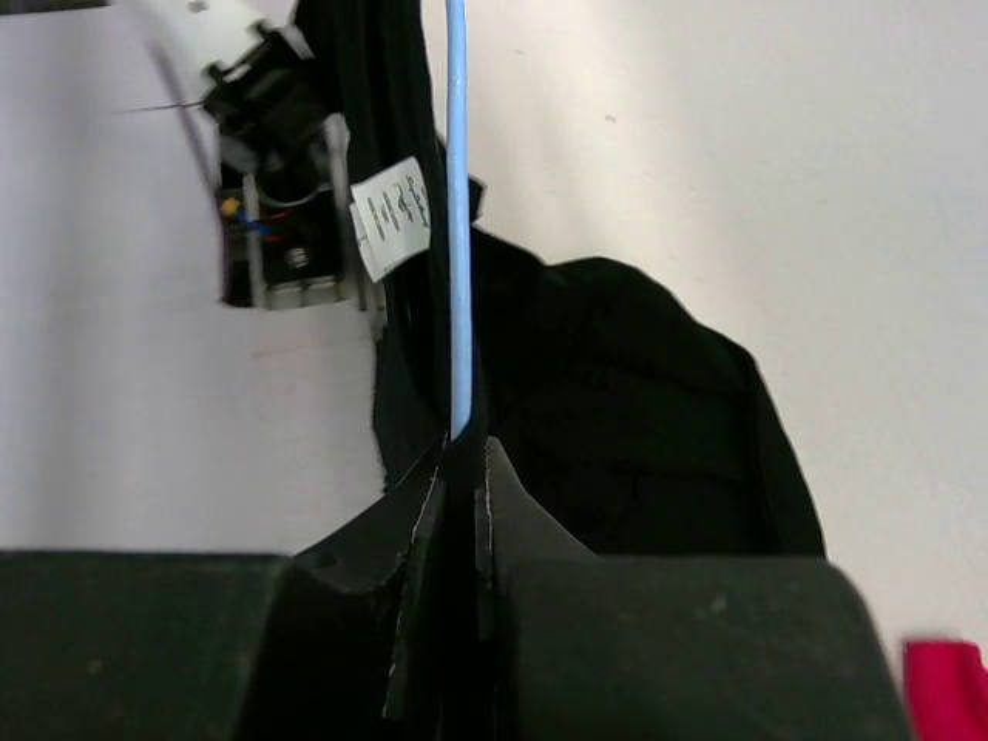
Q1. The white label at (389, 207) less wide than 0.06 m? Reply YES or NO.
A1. YES

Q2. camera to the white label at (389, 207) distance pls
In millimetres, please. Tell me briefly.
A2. The camera is separated from the white label at (389, 207) by 196 mm.

